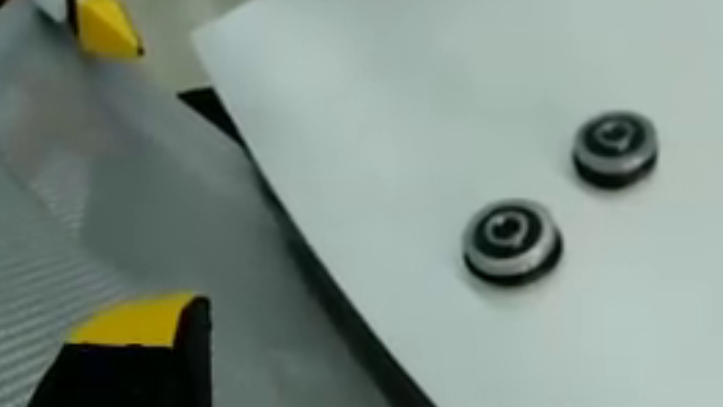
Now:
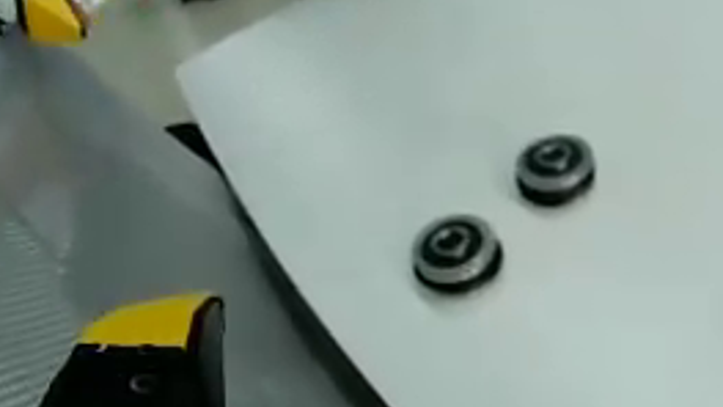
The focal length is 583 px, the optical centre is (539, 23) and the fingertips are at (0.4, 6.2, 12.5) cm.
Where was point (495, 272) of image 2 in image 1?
[554, 263]
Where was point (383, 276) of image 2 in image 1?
[430, 265]
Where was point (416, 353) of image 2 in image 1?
[466, 349]
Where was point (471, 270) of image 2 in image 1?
[529, 262]
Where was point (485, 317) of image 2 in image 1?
[541, 312]
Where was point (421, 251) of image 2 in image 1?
[474, 239]
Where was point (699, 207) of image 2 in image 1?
out of view
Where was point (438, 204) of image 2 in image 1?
[491, 188]
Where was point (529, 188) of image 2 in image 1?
[588, 169]
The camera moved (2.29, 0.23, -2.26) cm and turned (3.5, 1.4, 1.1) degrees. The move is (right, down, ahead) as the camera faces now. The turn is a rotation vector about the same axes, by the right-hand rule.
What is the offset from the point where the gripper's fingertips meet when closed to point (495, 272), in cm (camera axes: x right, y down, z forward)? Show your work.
Same point in image 1: (554, 263)
Lens distortion: too large to triangulate
Depth by eye ≈ 26.3 cm
Right of the camera ≈ -2.2 cm
Down from the camera ≈ 12.0 cm
Offset = (right, down, depth) − fingertips = (-2.2, 12.0, 26.3) − (0.4, 6.2, 12.5) = (-2.6, 5.8, 13.8) cm
If I closed now, would that point be between the fingertips? no
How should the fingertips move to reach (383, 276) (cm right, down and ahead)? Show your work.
Same point in image 1: (430, 265)
Lens distortion: too large to triangulate
Depth by eye ≈ 27.7 cm
Right of the camera ≈ -8.2 cm
Down from the camera ≈ 13.2 cm
Offset = (right, down, depth) − fingertips = (-8.2, 13.2, 27.7) − (0.4, 6.2, 12.5) = (-8.6, 7.0, 15.2) cm
If I closed now, would that point be between the fingertips? no
